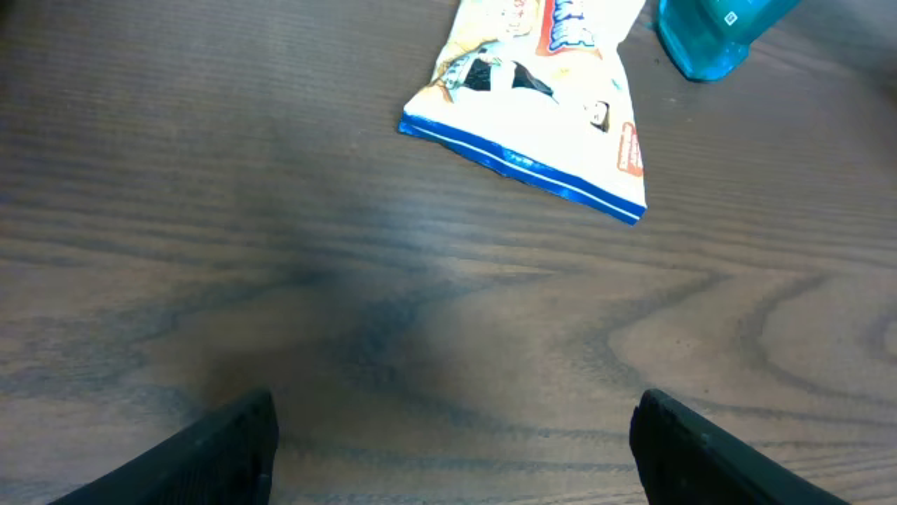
Input: gap between jaw tips and the teal bottle?
(A) 21 cm
(B) 8 cm
(C) 33 cm
(D) 13 cm
Output: C
